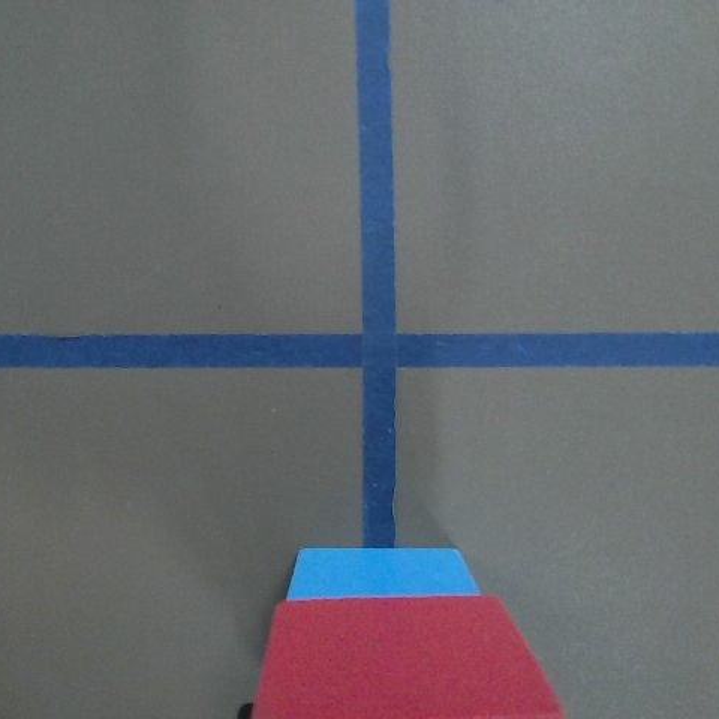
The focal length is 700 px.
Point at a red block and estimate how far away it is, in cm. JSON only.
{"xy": [414, 658], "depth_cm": 13.5}
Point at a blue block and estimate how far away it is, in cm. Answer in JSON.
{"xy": [328, 572], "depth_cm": 19.4}
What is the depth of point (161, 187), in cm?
20.8
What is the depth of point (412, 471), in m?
0.210
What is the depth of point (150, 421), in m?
0.212
